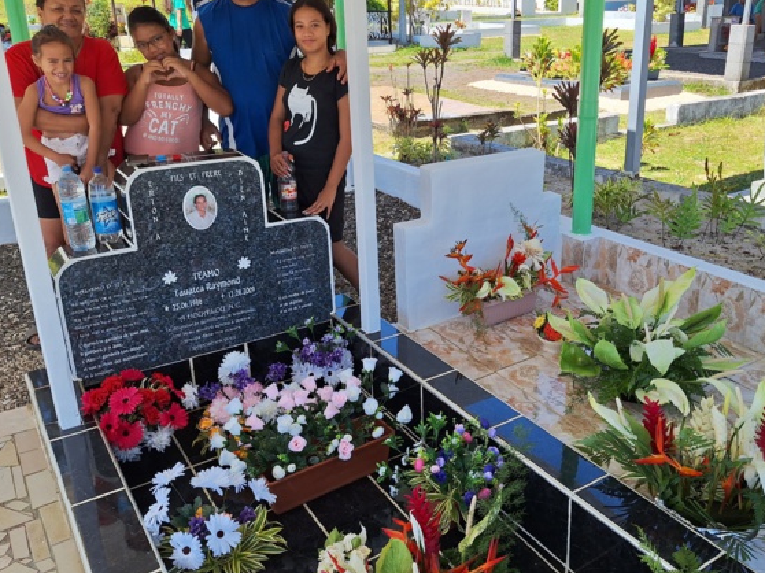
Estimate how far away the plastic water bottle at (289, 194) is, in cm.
399.2
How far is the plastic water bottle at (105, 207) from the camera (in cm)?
358.5
